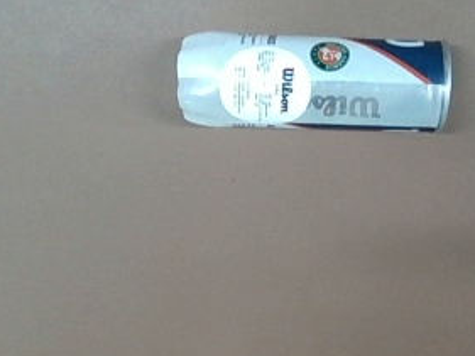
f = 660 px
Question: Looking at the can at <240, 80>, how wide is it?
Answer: I'd say 7.1 centimeters.

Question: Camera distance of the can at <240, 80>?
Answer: That's 50.4 centimeters.

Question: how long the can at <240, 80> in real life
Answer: Best guess, 21.1 centimeters.

